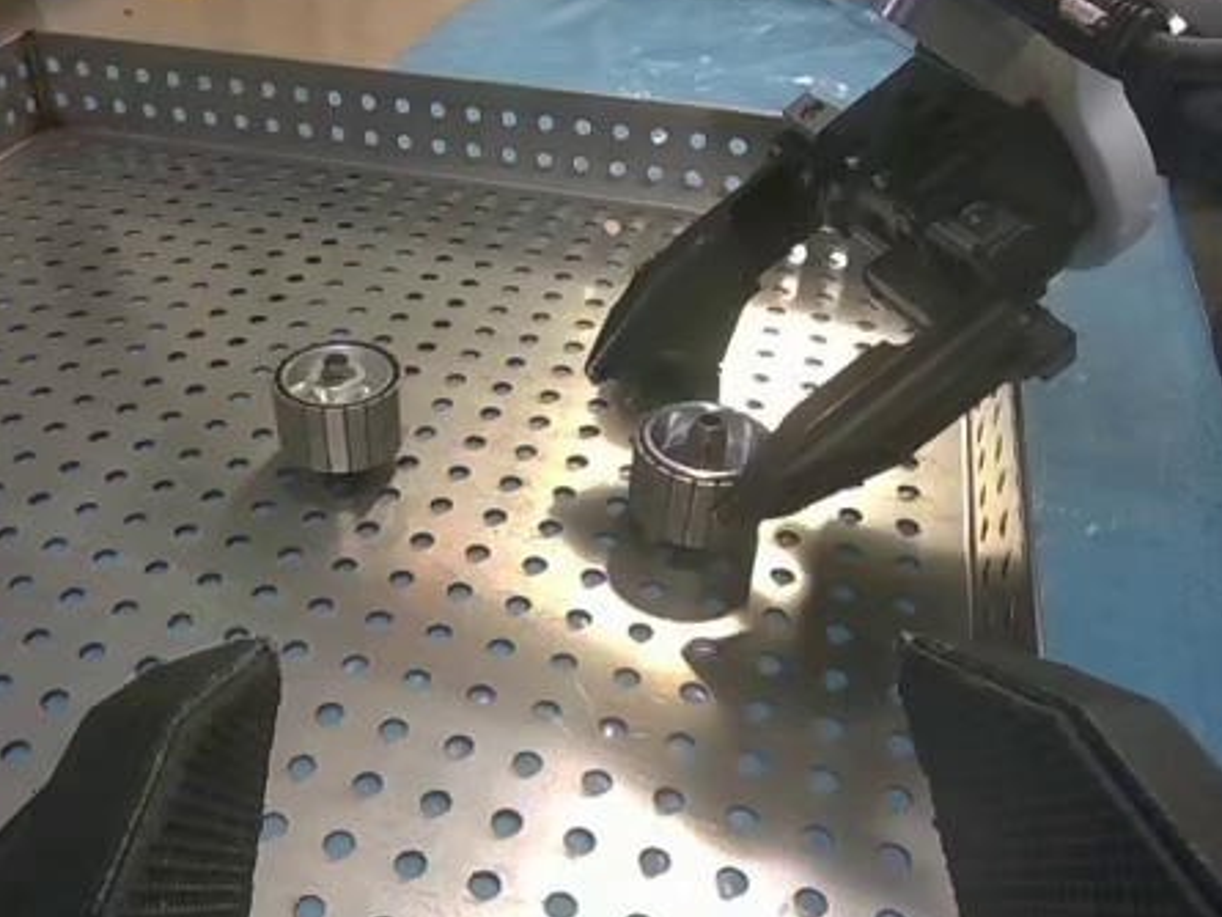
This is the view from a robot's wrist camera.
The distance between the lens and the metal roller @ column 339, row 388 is 0.28 meters.
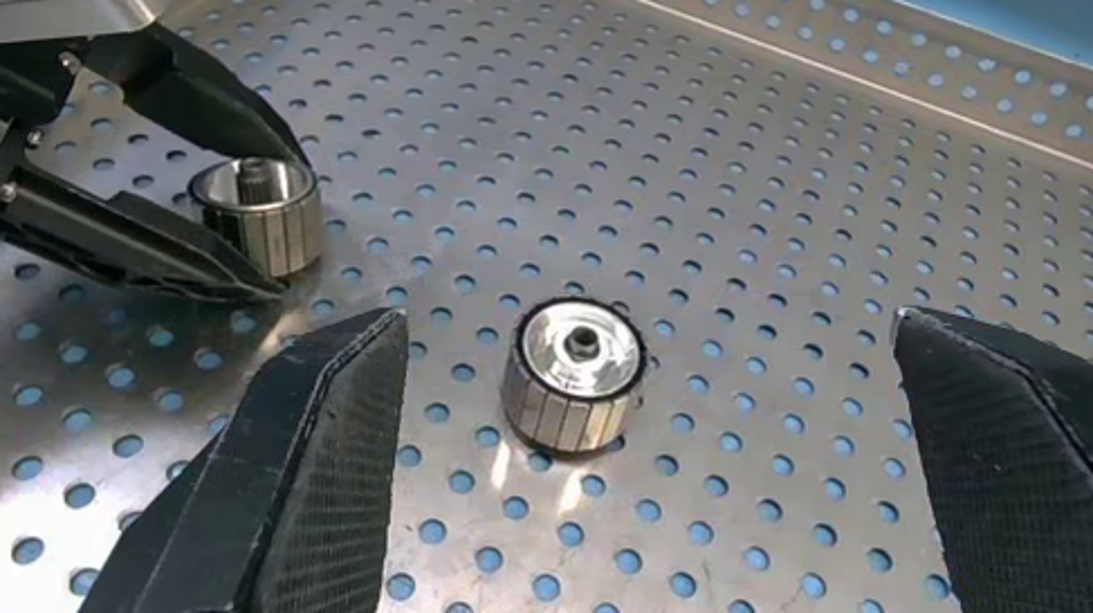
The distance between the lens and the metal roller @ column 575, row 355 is 0.22 meters.
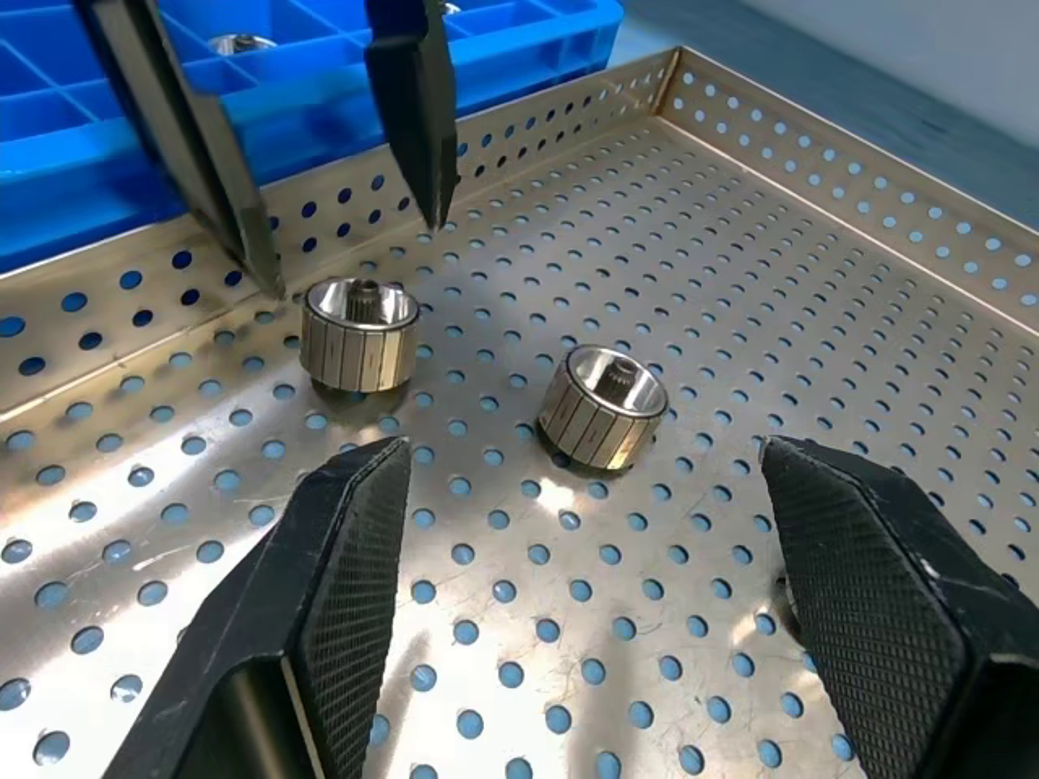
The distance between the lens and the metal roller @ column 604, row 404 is 0.18 meters.
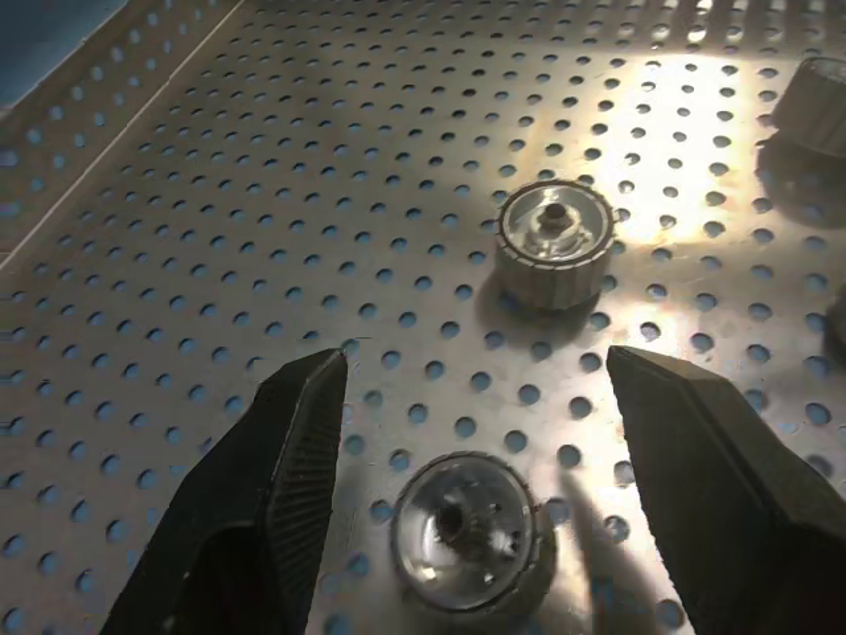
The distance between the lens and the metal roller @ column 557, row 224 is 0.15 meters.
